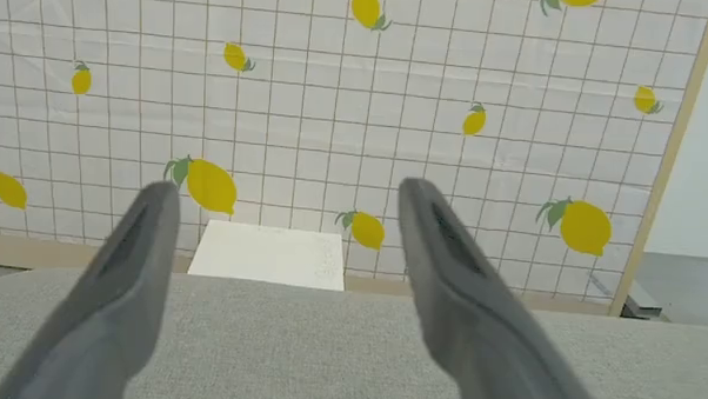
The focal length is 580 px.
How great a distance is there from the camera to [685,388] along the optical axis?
383 mm

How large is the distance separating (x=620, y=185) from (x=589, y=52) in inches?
8.47

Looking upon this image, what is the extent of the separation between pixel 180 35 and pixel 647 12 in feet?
2.13

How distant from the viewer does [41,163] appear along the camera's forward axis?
34.49 inches

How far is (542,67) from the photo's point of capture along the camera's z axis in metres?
0.86

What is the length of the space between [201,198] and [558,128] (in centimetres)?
55.2

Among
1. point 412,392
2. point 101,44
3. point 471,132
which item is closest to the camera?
point 412,392

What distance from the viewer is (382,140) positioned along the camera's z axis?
2.918ft

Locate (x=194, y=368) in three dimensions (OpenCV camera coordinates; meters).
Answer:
(-0.094, 0.099, 0.336)

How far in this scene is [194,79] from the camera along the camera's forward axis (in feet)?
2.73

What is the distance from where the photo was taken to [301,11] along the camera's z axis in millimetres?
800

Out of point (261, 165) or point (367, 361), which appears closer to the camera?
point (367, 361)

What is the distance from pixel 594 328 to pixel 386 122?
50.5 cm

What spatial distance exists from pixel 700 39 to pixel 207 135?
2.329ft

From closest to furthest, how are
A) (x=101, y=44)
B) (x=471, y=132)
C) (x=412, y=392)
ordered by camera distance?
(x=412, y=392), (x=101, y=44), (x=471, y=132)

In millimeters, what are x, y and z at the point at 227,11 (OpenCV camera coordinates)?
(-180, -269, 792)

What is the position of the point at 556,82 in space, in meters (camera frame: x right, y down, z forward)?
(0.285, -0.169, 0.866)

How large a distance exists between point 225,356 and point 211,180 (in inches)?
23.07

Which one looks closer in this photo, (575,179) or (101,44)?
(101,44)

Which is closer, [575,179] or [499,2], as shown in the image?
[499,2]

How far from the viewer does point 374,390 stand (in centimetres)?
34.3

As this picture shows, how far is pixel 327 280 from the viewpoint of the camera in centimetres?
83.0

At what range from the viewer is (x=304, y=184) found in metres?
0.91
